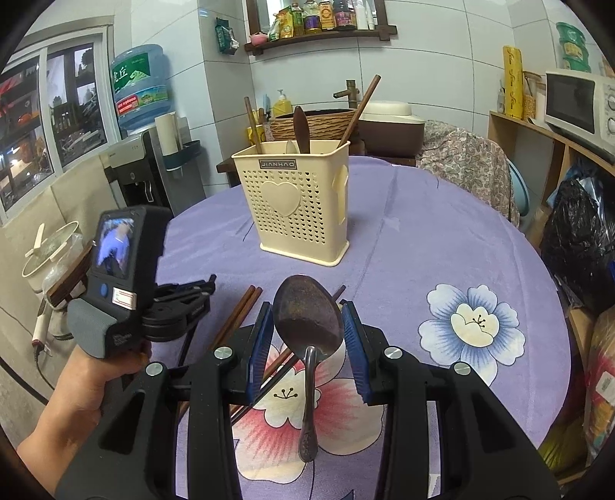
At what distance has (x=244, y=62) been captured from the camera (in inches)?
36.77

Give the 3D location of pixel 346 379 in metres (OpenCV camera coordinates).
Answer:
(0.036, 0.121, 0.193)

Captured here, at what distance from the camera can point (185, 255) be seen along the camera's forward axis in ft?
1.253

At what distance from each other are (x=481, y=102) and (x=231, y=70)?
125.9 centimetres

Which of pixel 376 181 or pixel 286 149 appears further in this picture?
pixel 376 181

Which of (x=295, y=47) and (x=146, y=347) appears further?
(x=295, y=47)

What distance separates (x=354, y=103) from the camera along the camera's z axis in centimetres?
95.5

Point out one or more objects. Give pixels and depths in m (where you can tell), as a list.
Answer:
- water dispenser (142, 154)
- microwave (576, 103)
- wicker basket (315, 122): 0.748 m
- dark metal spoon (307, 312): 0.107 m
- purple floral tablecloth (442, 238): 0.334 m
- cream perforated utensil holder (299, 208): 0.285 m

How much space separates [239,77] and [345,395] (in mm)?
1312

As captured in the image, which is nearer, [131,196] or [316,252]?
[316,252]

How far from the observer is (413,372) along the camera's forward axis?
0.063m

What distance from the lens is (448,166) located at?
648 millimetres

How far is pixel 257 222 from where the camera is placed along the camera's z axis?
1.116 feet

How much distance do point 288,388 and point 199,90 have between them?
108.9 cm

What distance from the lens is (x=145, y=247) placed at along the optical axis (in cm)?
13.8

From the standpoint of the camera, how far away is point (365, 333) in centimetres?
8.9

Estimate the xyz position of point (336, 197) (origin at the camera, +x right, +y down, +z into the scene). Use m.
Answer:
(0.033, -0.058, 0.267)
